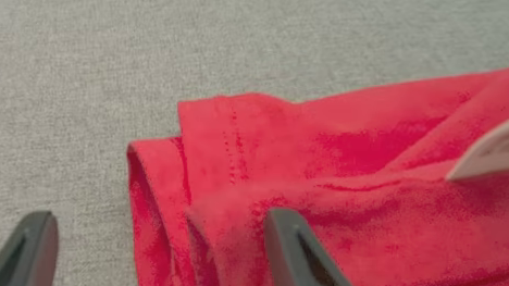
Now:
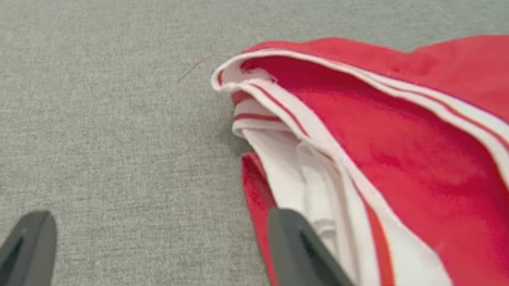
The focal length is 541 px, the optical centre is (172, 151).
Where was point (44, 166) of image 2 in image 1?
[5, 164]
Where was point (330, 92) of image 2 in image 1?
moved
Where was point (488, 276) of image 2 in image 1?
moved
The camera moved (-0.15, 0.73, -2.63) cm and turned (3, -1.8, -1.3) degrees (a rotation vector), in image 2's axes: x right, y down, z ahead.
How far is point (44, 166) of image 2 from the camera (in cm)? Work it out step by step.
Same point in image 1: (5, 164)
Lens distortion: small
Corrected for the turn = (5, 164) rotated by (-3, 1.8, 1.3) degrees = (22, 189)
Parallax in y = 189 − 166 = 23 px
Pixels from centre = 189 − 151 = 38 px
Depth = (focal length × move down − pixels from centre × move ahead) / parallax = (541 × 0.73 − 38 × (-2.63)) / 23 = (394.93 − (-99.94)) / 23 = 494.87 / 23 = 21.5 cm
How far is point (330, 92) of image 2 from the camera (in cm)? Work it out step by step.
Same point in image 1: it moved, so can't triangulate
Depth ≈ 19.4 cm
